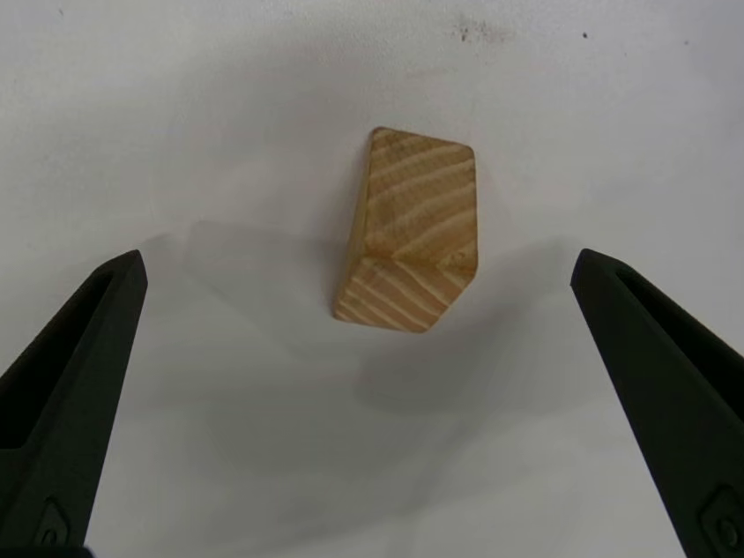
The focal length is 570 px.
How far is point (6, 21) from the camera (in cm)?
12.5
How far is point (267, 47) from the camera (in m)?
0.128
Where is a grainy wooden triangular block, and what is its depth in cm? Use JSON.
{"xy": [412, 240], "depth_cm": 12.0}
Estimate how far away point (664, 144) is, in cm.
13.8
